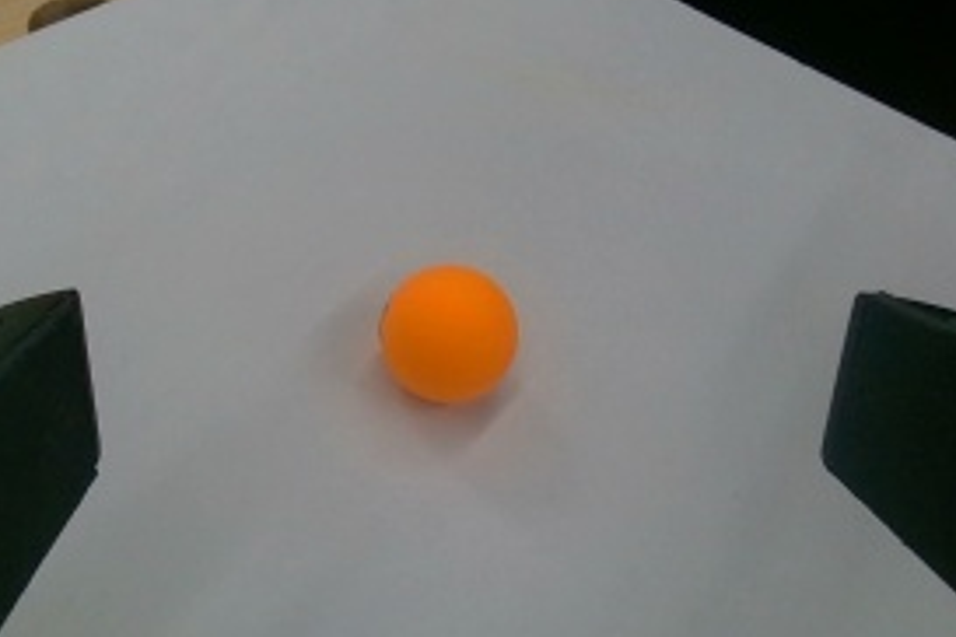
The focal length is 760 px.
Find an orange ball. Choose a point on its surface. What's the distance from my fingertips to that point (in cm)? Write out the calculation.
Where the fingertips would meet: at (446, 321), depth ≈ 11.2 cm
Orange ball: at (446, 327), depth ≈ 20.9 cm
Forward = object depth - fingertip depth = 20.9 - 11.2 = 9.7 cm
Right of the fingertips ≈ 0.9 cm
Down from the fingertips ≈ 0.3 cm
Straight-line distance = sqrt(forward^2 + right^2 + down^2) = sqrt(9.7^2 + 0.9^2 + 0.3^2) = 9.7 cm
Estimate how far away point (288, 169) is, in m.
0.283
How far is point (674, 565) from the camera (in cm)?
21.4
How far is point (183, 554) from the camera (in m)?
0.191
